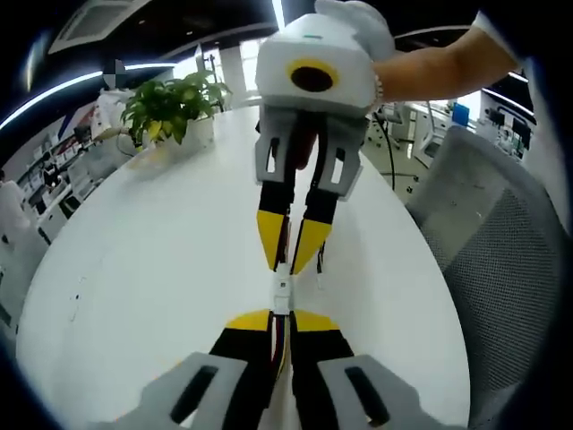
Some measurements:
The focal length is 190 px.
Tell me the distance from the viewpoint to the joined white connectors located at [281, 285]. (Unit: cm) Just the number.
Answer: 13.8
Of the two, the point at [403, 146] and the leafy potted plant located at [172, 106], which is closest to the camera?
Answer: leafy potted plant located at [172, 106]
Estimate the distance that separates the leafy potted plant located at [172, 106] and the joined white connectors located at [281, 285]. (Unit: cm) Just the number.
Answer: 59.9
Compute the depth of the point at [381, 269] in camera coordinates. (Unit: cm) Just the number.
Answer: 19.6
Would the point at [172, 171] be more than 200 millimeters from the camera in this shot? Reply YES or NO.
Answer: YES.
